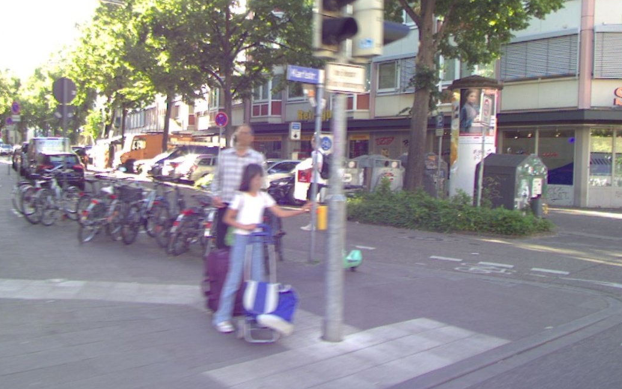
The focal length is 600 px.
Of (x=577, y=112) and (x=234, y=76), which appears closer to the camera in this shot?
(x=577, y=112)

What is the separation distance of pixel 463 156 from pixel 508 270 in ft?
36.9

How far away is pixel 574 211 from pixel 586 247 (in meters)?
8.51

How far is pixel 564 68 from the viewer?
2445 centimetres

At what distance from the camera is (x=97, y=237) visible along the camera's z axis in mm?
9563

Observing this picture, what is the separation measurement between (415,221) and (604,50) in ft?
44.9

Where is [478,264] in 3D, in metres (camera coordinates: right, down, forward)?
(2.41, 0.98, 9.27)

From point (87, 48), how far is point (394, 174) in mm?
31183

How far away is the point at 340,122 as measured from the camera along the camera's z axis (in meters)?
31.2

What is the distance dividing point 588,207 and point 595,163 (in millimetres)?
2679

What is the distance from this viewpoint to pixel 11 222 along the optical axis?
11.1m

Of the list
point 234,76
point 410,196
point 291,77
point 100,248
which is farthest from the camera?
point 291,77

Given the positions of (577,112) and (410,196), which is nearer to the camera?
(410,196)

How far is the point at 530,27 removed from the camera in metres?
25.4

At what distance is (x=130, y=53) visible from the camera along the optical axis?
103 feet

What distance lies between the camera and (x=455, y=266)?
29.8 feet

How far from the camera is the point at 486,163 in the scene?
17193 mm

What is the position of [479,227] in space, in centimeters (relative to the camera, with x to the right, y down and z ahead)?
(369, 69, 1408)

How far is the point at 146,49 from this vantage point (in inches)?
1318

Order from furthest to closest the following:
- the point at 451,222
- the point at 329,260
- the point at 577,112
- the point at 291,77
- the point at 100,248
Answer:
1. the point at 291,77
2. the point at 577,112
3. the point at 451,222
4. the point at 100,248
5. the point at 329,260

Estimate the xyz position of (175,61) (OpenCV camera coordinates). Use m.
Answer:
(-5.87, -5.49, 24.98)

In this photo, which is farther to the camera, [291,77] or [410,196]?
[291,77]

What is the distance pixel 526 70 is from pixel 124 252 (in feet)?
69.5
